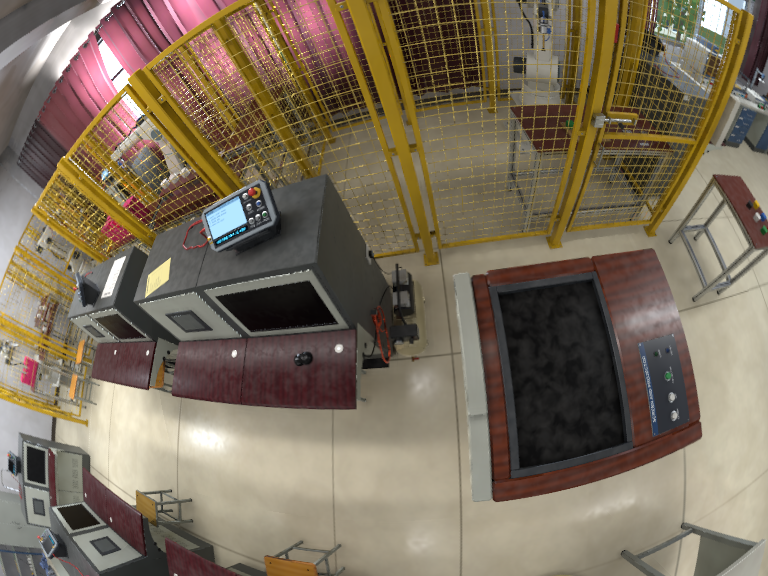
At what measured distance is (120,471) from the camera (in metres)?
1.980

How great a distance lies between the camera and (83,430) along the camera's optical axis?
240.0 cm

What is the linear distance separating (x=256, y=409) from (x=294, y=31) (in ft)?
11.229

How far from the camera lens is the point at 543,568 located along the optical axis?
1.020m

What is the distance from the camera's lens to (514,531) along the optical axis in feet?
3.958

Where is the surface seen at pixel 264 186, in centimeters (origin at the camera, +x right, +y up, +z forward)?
(-41.6, 35.3, 93.6)

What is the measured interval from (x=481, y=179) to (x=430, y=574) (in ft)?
9.791

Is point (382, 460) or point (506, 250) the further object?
point (506, 250)

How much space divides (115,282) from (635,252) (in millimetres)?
2731

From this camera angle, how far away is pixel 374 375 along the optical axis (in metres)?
1.878

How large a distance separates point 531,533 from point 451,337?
138.9 centimetres

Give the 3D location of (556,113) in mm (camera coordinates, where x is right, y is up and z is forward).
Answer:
(1110, 1123, 1456)

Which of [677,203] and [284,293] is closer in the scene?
[284,293]

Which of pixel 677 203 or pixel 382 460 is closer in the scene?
pixel 382 460

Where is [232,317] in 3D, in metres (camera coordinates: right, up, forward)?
(-0.703, -0.137, 1.252)

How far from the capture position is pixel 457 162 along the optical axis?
2527mm

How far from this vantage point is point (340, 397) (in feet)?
3.747

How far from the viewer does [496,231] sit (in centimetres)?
210.9

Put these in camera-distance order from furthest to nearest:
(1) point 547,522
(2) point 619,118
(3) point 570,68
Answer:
(3) point 570,68, (1) point 547,522, (2) point 619,118

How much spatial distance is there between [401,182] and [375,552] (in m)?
2.897

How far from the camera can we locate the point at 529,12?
6.093 feet

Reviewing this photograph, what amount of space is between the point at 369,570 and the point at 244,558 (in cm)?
103.1

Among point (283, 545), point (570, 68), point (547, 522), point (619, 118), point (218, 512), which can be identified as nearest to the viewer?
point (619, 118)
